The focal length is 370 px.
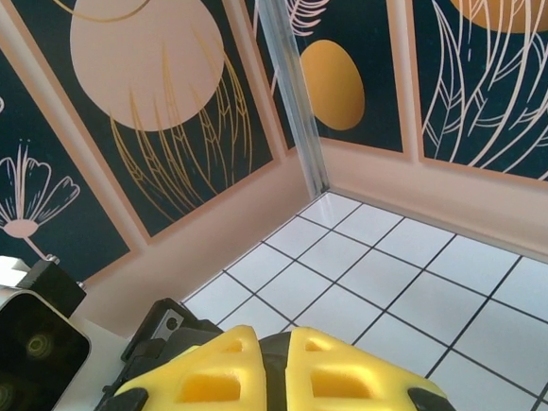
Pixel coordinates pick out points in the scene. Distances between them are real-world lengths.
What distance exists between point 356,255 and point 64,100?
0.531 m

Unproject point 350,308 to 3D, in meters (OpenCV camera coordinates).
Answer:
(0.116, 0.157, 0.568)

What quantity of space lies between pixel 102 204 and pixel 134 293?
0.600 ft

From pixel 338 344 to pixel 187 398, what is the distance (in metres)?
0.033

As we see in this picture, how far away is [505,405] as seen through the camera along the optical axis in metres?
0.402

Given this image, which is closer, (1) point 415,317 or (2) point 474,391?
(2) point 474,391

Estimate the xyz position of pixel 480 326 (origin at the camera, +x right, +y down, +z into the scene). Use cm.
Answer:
(26.9, 15.8, 48.4)

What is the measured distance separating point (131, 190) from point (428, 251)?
51.6cm

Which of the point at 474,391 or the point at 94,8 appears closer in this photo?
the point at 474,391

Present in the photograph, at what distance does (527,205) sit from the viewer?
54.8 centimetres

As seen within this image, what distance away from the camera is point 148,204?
26.57 inches

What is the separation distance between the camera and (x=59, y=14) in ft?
1.708

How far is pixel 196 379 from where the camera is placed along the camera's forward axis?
7.0 cm

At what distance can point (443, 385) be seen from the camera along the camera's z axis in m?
0.438

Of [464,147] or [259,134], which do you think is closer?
[464,147]

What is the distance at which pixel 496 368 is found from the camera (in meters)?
0.437

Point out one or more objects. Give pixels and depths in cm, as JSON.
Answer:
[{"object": "back corner post", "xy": [292, 86], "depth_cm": 77.7}]

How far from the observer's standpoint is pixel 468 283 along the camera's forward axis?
0.544m
